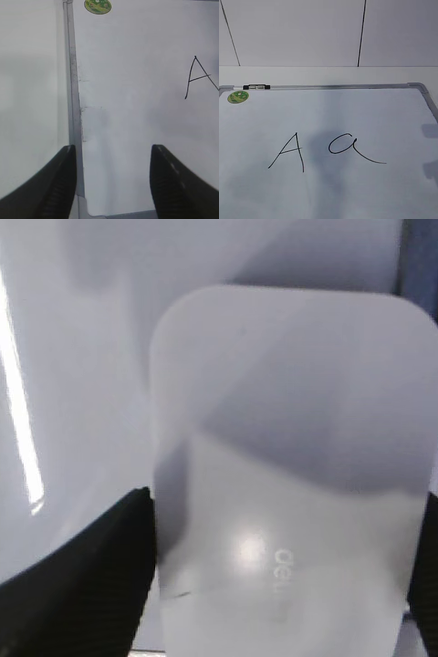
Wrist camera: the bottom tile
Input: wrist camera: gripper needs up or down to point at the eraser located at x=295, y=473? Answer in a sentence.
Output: For the jaws to point directly at the eraser located at x=295, y=473, the camera frame direction is up.
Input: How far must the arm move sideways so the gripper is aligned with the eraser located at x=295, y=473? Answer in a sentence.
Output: In the left-right direction, the eraser located at x=295, y=473 is displaced from the claw by 0.2 inches to the right.
